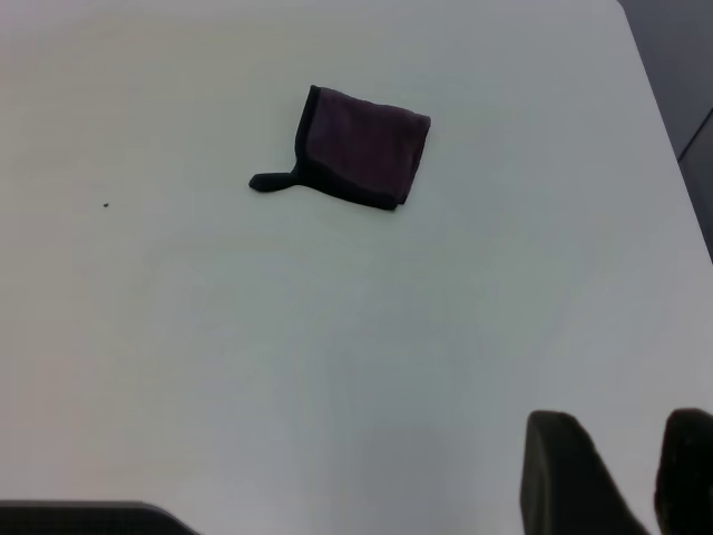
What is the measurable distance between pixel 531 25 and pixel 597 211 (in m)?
0.25

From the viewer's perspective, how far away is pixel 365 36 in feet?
2.33

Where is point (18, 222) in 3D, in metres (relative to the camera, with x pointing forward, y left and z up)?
(0.568, 0.275, 0.042)

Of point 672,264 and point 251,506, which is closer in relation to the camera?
point 251,506

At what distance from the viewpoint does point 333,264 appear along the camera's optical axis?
1.859ft

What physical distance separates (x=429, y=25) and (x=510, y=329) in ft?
1.18

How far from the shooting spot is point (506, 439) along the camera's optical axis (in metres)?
0.50

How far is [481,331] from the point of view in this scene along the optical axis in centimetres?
54.4

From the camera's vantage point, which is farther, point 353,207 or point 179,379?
point 353,207

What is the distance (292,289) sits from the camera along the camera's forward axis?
0.55m

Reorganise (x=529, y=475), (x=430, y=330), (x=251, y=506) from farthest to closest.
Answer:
(x=430, y=330) > (x=251, y=506) > (x=529, y=475)

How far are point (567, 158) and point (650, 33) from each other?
1.212 ft

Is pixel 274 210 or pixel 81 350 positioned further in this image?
pixel 274 210

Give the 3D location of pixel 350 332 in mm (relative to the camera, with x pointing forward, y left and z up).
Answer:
(536, 0, -47)

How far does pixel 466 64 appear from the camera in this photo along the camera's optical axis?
69.9 centimetres

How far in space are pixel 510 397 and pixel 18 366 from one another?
36.8 cm

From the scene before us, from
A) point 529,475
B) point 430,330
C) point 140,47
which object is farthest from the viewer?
point 140,47

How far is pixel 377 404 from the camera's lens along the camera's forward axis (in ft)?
1.66

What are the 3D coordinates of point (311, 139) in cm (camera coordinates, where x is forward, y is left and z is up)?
(60.6, 3.5, 11.9)

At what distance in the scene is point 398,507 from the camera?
0.47 m

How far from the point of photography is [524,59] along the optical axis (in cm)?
70.8

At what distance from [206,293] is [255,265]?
0.05 metres
